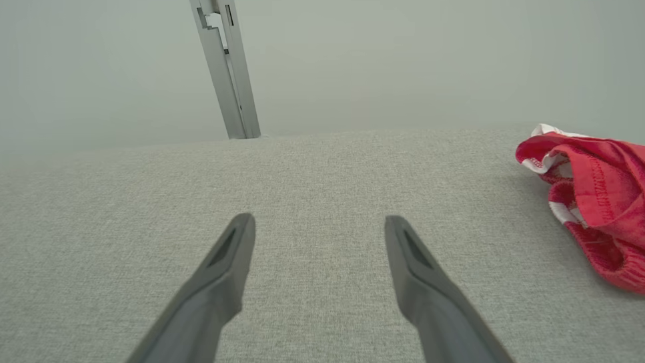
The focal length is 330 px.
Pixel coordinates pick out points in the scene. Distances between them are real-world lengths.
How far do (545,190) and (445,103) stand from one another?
452 millimetres

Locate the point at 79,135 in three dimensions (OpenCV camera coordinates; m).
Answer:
(-0.569, -0.109, 0.744)

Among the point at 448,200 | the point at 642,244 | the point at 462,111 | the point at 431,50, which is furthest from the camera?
the point at 462,111

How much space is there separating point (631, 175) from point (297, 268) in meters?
0.211

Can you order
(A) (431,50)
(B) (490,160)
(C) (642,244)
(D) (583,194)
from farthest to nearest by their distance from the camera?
(A) (431,50), (B) (490,160), (D) (583,194), (C) (642,244)

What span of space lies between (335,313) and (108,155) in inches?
15.28

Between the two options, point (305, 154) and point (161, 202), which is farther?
point (305, 154)

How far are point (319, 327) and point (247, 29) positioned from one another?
0.595 meters

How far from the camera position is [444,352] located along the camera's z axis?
0.066 m

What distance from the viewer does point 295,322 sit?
19.2cm

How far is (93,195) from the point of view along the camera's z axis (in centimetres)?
32.7

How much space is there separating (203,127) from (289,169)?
1.552 feet

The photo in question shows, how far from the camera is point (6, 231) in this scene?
0.285 m

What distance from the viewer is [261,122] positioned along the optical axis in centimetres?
73.6

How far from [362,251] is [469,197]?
0.368 ft

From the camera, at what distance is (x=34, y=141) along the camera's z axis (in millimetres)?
752

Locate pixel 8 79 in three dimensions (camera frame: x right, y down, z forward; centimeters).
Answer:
(-68.3, -22.5, 67.3)

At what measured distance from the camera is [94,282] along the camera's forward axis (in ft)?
0.737

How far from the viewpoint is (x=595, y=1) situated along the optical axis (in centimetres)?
59.8

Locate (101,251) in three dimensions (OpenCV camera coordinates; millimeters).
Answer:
(-177, 56, 251)

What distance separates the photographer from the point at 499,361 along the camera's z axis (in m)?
0.061

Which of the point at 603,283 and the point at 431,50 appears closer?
the point at 603,283

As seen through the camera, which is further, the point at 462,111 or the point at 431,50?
the point at 462,111
